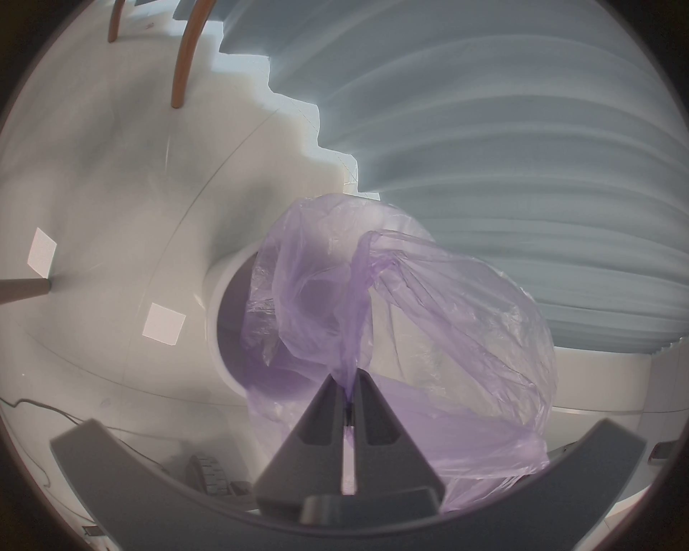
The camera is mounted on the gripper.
<question>Which is closer to the camera if you compare the point at (307, 163) and the point at (194, 315)? Reply in plain English.</question>
<answer>Of the point at (194, 315) and the point at (307, 163), the one nearer the lens is the point at (194, 315).</answer>
<question>Camera-to-point at (272, 156) range (mm)? Reply in plain English.</question>
<answer>The point at (272, 156) has a depth from the camera of 396 mm.</answer>
<question>Depth reading at the point at (449, 214) (mm)? Reply in plain English.</question>
<answer>The distance from the camera to the point at (449, 214) is 551 mm.</answer>
<question>Pick the nearer of the point at (249, 208) and the point at (215, 187). Reply in plain English.</question>
<answer>From the camera's viewpoint, the closer of the point at (249, 208) and the point at (215, 187) is the point at (215, 187).</answer>
<question>From where this photo was taken, how far away is the point at (375, 133) (mm)? Reply in plain English.</question>
<answer>In camera coordinates, the point at (375, 133) has a depth of 408 mm.</answer>
<question>How far is it from the point at (307, 163) over to the point at (272, 156) (mm)? Reply in plain English.</question>
<answer>As the crow flies, the point at (307, 163) to the point at (272, 156) is 113 mm.</answer>
